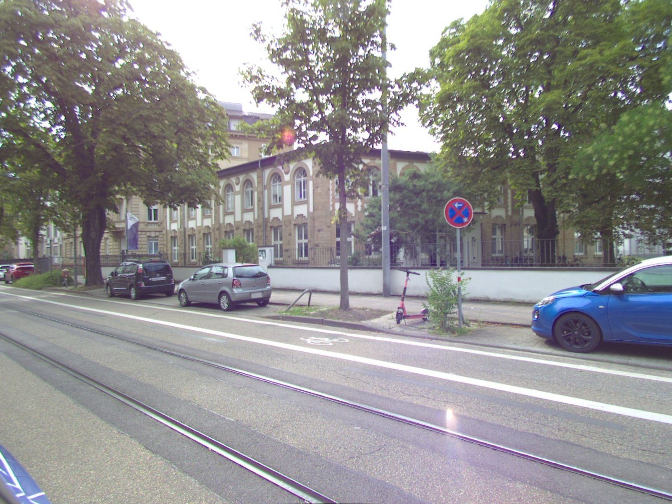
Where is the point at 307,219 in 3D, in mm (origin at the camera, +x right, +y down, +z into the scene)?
(-1774, -1976, 26052)

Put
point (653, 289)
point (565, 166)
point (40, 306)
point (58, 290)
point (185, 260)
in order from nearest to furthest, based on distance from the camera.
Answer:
point (653, 289) → point (40, 306) → point (565, 166) → point (58, 290) → point (185, 260)

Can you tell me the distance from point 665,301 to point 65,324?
476 inches

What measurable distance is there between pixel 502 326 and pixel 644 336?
302 centimetres

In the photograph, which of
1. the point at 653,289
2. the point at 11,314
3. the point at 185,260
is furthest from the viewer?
the point at 185,260

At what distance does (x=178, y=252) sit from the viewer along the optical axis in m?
36.9

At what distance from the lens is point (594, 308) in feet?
21.0

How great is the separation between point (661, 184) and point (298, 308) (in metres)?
16.2

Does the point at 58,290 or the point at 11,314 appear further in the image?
the point at 58,290

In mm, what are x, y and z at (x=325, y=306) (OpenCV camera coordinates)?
(-329, 1594, 12616)

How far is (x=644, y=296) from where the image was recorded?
6.01m

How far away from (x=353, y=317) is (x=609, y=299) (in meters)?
5.29

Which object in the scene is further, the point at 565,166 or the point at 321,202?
the point at 321,202

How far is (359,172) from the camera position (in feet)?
37.4

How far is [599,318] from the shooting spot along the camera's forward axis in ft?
21.0

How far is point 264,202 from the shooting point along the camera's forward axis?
2883cm

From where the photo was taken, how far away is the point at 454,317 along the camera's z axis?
8.67 m

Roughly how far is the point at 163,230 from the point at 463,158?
28.4 metres

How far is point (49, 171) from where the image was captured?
2352 centimetres

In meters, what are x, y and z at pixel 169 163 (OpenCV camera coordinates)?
(-8.07, -4.15, 20.19)

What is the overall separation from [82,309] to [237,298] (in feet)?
18.2

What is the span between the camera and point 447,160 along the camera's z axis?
21.3 metres

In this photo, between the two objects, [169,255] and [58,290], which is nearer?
[58,290]
